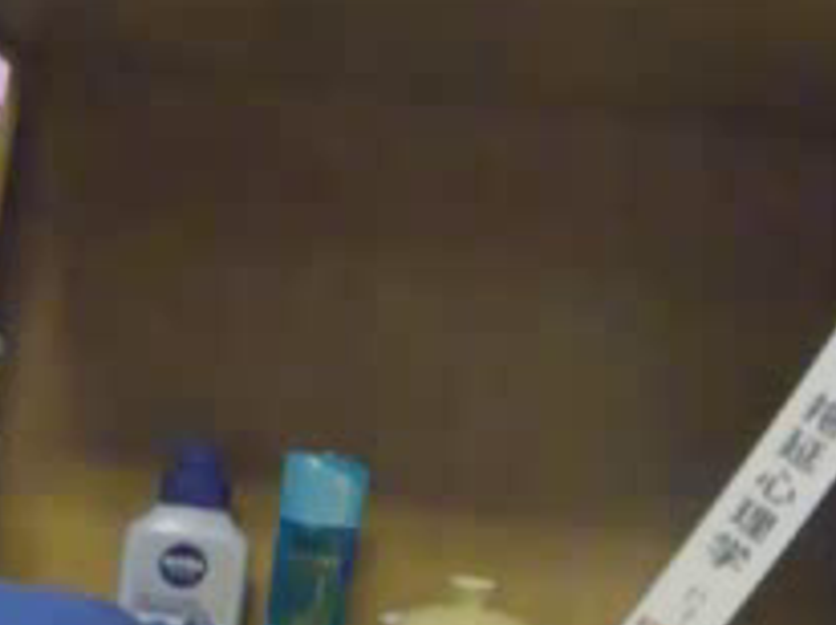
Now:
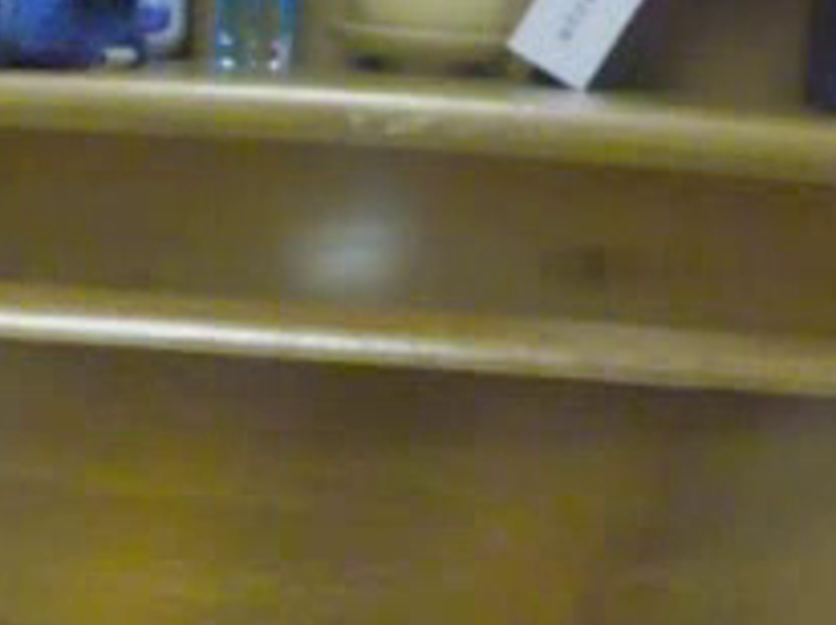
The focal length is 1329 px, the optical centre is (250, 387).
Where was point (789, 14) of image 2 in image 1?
out of view
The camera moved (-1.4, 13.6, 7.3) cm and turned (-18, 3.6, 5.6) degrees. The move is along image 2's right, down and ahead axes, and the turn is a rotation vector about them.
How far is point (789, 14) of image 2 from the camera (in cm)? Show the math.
In image 1: out of view, so can't triangulate
Estimated depth ≈ 57.8 cm
